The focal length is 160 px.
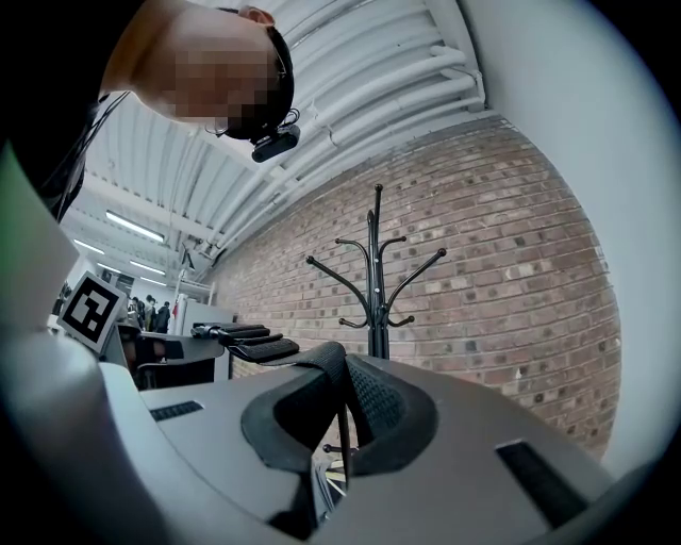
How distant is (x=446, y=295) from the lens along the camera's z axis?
1.821ft

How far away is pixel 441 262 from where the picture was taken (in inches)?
23.63

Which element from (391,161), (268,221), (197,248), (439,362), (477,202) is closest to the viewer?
(439,362)

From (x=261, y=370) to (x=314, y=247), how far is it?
104.3 centimetres

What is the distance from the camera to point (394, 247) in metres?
0.74

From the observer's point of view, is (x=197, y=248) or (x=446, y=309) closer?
(x=446, y=309)

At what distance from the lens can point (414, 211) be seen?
735mm

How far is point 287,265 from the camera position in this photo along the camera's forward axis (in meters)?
1.22

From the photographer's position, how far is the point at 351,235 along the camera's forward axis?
3.032ft

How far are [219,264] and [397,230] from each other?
3384 mm

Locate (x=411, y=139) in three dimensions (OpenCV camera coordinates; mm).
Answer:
(483, -946, 888)

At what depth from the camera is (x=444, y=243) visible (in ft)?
2.00

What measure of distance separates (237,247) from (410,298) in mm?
2577

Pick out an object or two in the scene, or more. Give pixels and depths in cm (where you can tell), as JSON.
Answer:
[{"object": "strap", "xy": [318, 360]}, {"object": "rack", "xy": [376, 278], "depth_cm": 42.7}]

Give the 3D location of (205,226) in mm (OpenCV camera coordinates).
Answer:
(-2458, -861, 2315)

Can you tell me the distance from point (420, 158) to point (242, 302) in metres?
2.02

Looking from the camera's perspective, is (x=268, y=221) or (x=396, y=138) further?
(x=268, y=221)

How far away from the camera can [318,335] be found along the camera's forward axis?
849 millimetres
